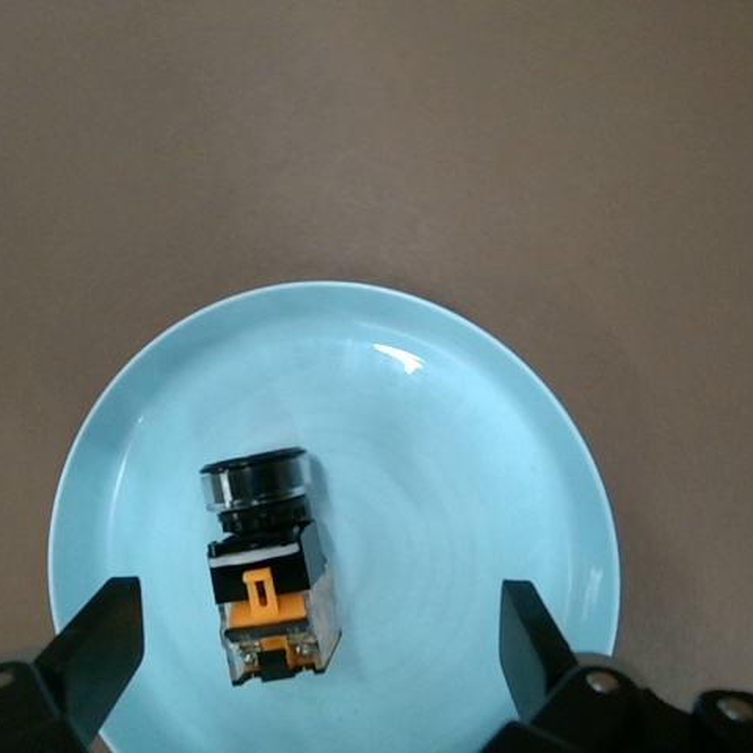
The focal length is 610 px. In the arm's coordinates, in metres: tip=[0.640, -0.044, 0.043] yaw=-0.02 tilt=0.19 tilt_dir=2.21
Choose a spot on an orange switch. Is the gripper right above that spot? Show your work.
Orange switch: pixel (262, 571)
Going straight down, the gripper lands at: (344, 572)
Error right in the image ≈ -0.020 m
Error up in the image ≈ 0.008 m
Image right, in the arm's axes = (cos(yaw), sin(yaw)) = (cos(-0.02), sin(-0.02)) = (1.000, -0.020)
Image up, in the arm's axes = (-sin(yaw), cos(yaw)) = (0.020, 1.000)
Move = error right × image right + error up × image up = -0.020 × (1.000, -0.020) + 0.008 × (0.020, 1.000) = (-0.020, 0.008) m
New position = tip + move = (0.640, -0.044) + (-0.020, 0.008) = (0.620, -0.036) m
Length of the move = √((-0.020)² + 0.008²) = 0.022 m
Lined up (within 0.02 m)? 0.022 ≥ 0.02, so no
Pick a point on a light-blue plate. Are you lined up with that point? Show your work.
Light-blue plate: pixel (480, 469)
Going straight down, the gripper lands at: (344, 572)
Error right in the image ≈ 0.046 m
Error up in the image ≈ 0.035 m
Image right, in the arm's axes = (cos(yaw), sin(yaw)) = (cos(-0.02), sin(-0.02)) = (1.000, -0.020)
Image up, in the arm's axes = (-sin(yaw), cos(yaw)) = (0.020, 1.000)
Move = error right × image right + error up × image up = 0.046 × (1.000, -0.020) + 0.035 × (0.020, 1.000) = (0.047, 0.034) m
New position = tip + move = (0.640, -0.044) + (0.047, 0.034) = (0.687, -0.010) m
Length of the move = √(0.047² + 0.034²) = 0.058 m
Lined up (within 0.02 m)? 0.058 ≥ 0.02, so no
